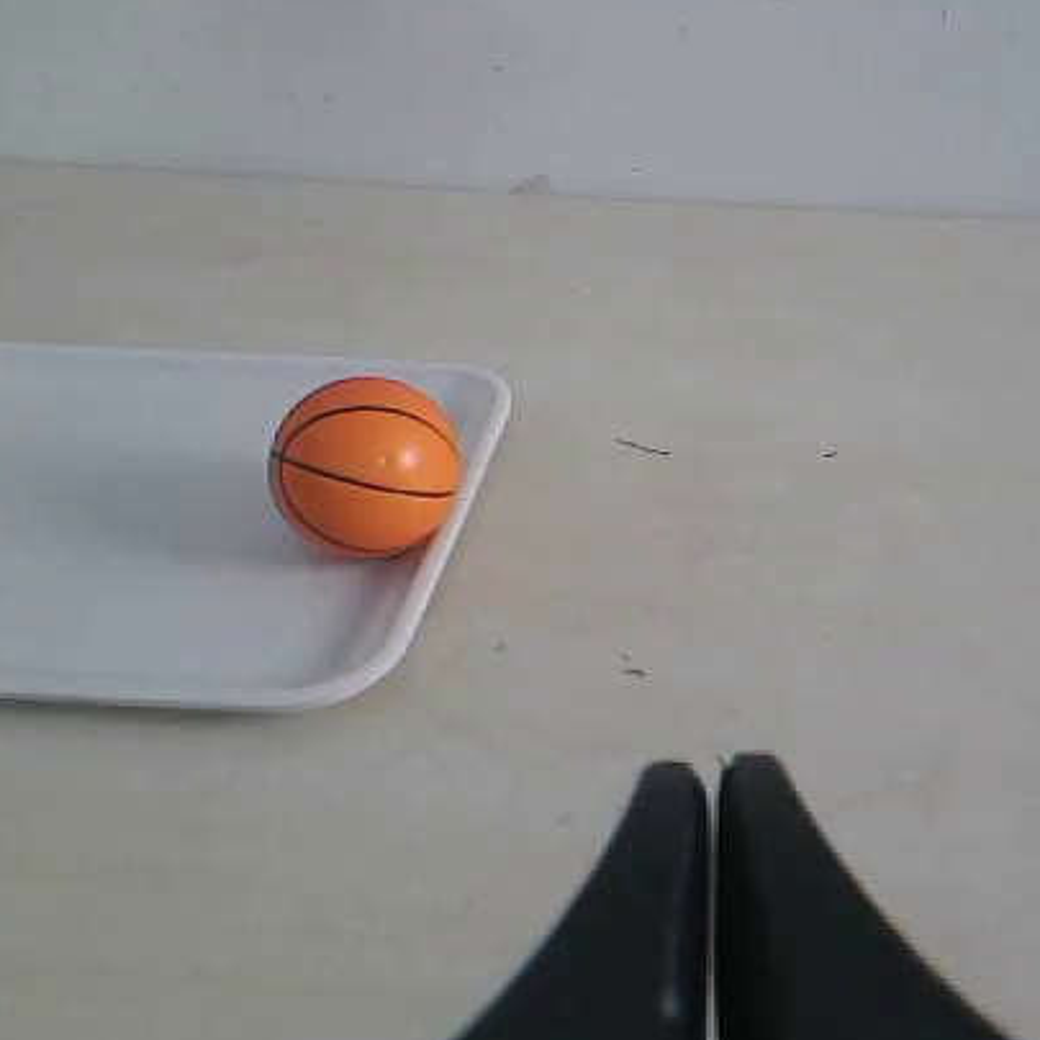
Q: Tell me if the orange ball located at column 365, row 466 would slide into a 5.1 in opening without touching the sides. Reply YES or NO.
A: YES
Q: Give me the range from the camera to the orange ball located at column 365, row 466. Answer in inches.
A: 15.4 in
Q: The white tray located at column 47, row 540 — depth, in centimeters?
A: 43.9 cm
